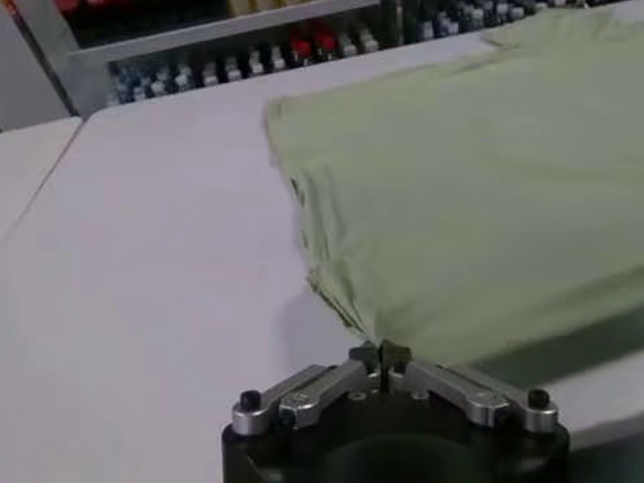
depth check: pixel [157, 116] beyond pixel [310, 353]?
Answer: Yes.
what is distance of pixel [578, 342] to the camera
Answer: 25.8 cm.
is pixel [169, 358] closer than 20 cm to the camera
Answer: No.
